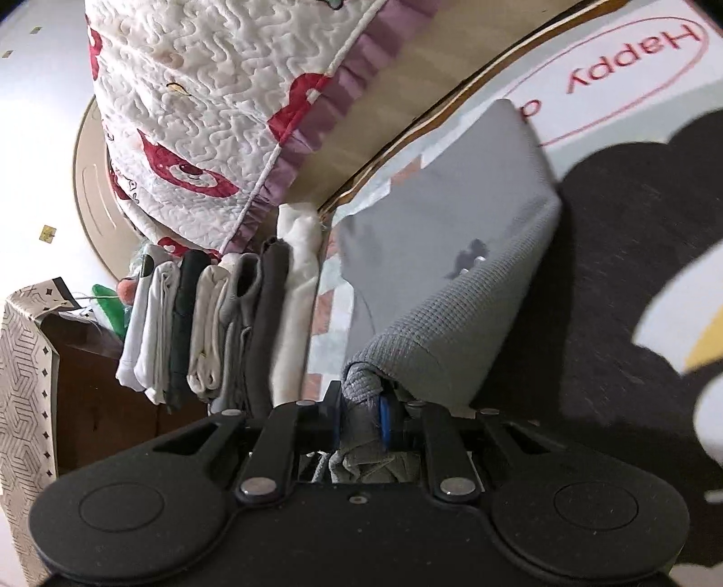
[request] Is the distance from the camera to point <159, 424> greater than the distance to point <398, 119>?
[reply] Yep.
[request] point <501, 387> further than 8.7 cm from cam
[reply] Yep.
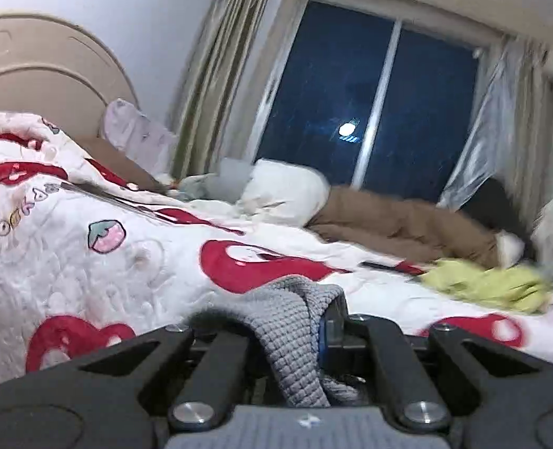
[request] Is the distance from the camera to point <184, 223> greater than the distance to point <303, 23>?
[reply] Nope.
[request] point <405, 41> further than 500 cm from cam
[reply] Nope.
